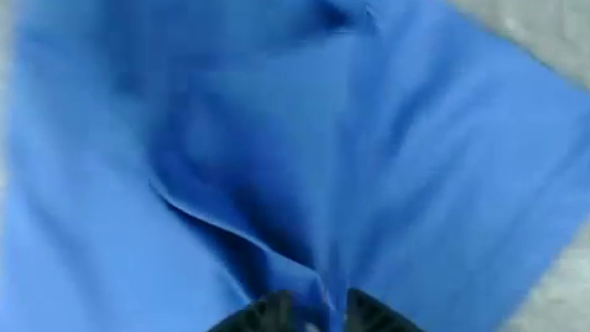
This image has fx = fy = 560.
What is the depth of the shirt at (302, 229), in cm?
20.2
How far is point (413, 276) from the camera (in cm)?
20.0
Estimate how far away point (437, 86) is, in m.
0.18
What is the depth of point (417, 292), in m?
0.20
